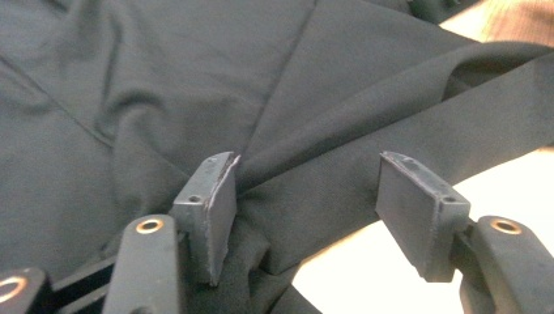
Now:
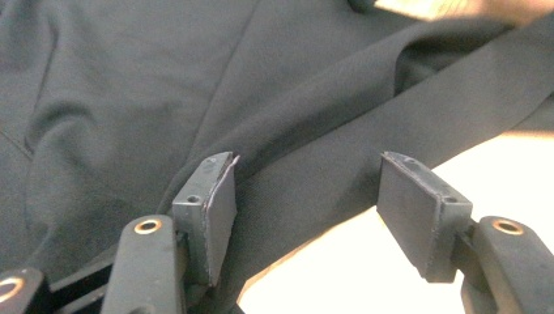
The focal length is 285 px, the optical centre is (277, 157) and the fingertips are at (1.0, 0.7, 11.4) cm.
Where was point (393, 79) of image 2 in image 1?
[444, 92]
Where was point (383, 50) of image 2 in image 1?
[438, 64]
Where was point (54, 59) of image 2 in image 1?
[118, 52]
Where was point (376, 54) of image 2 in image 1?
[432, 67]
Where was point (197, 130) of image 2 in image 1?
[256, 124]
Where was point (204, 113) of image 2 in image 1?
[261, 110]
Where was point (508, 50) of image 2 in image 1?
[546, 71]
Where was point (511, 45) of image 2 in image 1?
[552, 65]
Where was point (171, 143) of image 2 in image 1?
[231, 134]
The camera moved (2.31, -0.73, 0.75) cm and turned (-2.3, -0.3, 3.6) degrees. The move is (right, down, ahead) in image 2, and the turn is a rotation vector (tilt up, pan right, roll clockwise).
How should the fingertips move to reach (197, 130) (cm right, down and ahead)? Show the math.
Same point in image 1: (256, 124)
Lens distortion: small
Corrected for the turn = (256, 124) rotated by (2.3, 0.3, -3.6) degrees = (255, 114)
Parallax in x = 255 − 197 = 58 px
Pixels from centre = 255 − 277 = -22 px
Depth = (focal length × move right − pixels from centre × move ahead) ÷ parallax = (285 × 2.31 − (-22) × 0.75) ÷ 58 = (658.35 − (-16.5)) ÷ 58 = 674.85 ÷ 58 = 11.6 cm
Right of the camera = (x − centre x) × depth ÷ focal length = (197 − 277) × 11.6 ÷ 285 = -3.3 cm
Down from the camera = (y − centre y) × depth ÷ focal length = (130 − 157) × 11.6 ÷ 285 = -1.1 cm
Offset = (right, down, depth) − fingertips = (-3.3, -1.1, 11.6) − (1.0, 0.7, 11.4) = (-4.3, -1.8, 0.2) cm
Between the fingers? maybe
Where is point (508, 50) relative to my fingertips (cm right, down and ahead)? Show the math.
Same point in image 1: (546, 71)
Lens distortion: small
Corrected for the turn = (546, 71) rotated by (2.3, 0.3, -3.6) degrees = (546, 41)
Parallax in x = 546 − 508 = 38 px
Pixels from centre = 546 − 277 = 269 px
Depth = (focal length × move right − pixels from centre × move ahead) ÷ parallax = (285 × 2.31 − 269 × 0.75) ÷ 38 = (658.35 − 201.75) ÷ 38 = 456.6 ÷ 38 = 12.0 cm
Right of the camera ≈ 9.9 cm
Down from the camera ≈ -4.6 cm
Offset = (right, down, depth) − fingertips = (9.9, -4.6, 12.0) − (1.0, 0.7, 11.4) = (8.9, -5.3, 0.6) cm
Between the fingers? no
